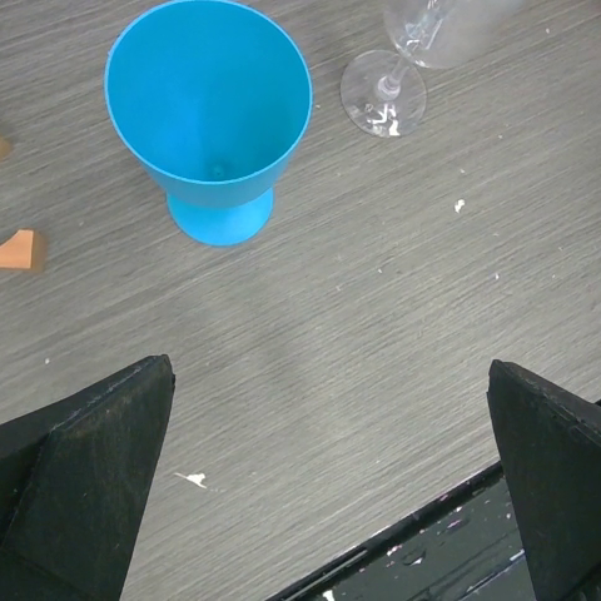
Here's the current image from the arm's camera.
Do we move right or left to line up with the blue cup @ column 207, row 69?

Left

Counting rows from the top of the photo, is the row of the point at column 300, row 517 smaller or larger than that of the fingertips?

Larger

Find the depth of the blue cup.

0.273m

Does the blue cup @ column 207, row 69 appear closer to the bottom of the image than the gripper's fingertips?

No

